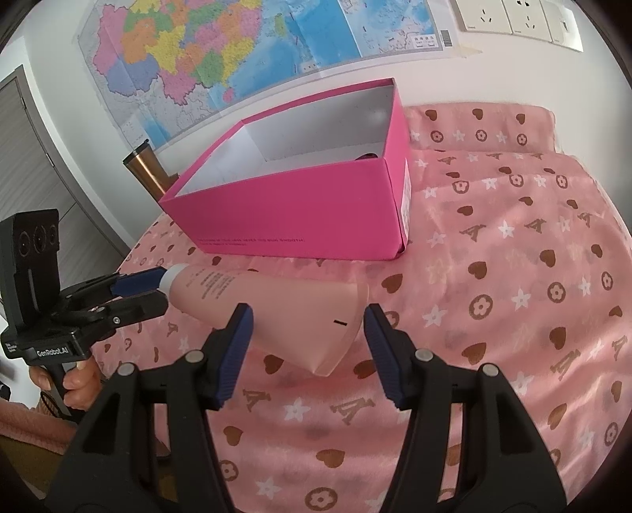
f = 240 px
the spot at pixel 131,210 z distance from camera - 39.1in
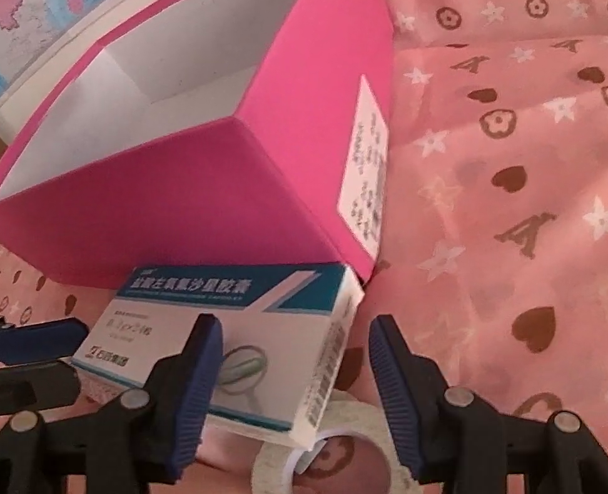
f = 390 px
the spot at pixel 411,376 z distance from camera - 3.4in
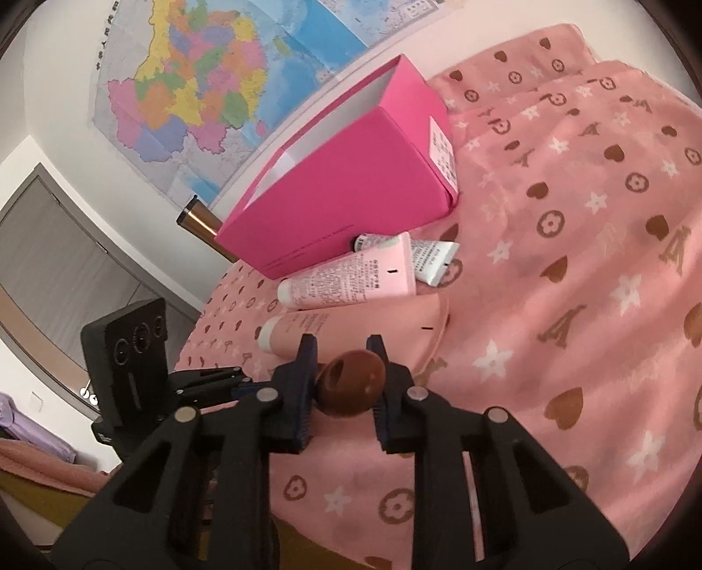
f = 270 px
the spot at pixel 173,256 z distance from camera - 44.9in
